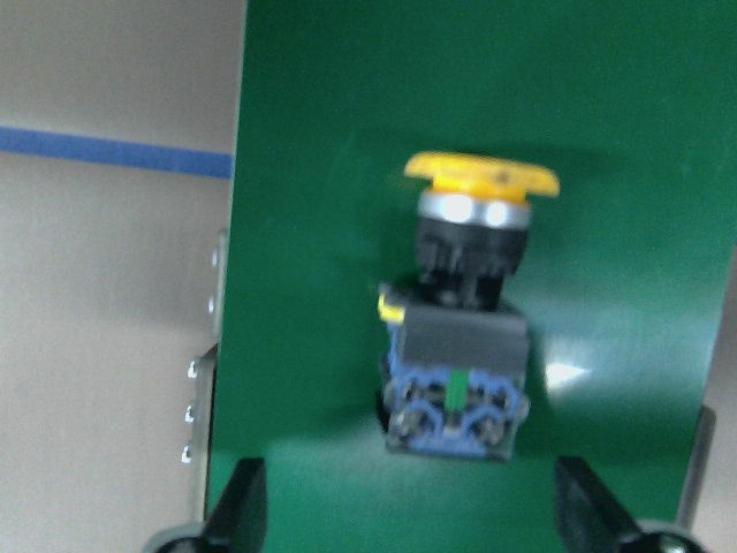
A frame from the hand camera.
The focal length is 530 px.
Query: is the spot at pixel (x=52, y=304) more distant from the lens than the spot at pixel (x=690, y=436)
(Y/N)
Result: Y
Query: Estimate depth: the spot at pixel (x=612, y=520). Report lengths in centimetres.
Result: 12.3 cm
Query: How far back from the lens is the spot at pixel (x=5, y=143), in centimetres?
Result: 22.1 cm
Query: I need to know which is nearer the camera, the spot at pixel (x=445, y=327) or the spot at pixel (x=562, y=388).
Result: the spot at pixel (x=445, y=327)
Query: What's the distance to the spot at pixel (x=257, y=81) from the camera position, in centimetres?
Result: 15.4 cm
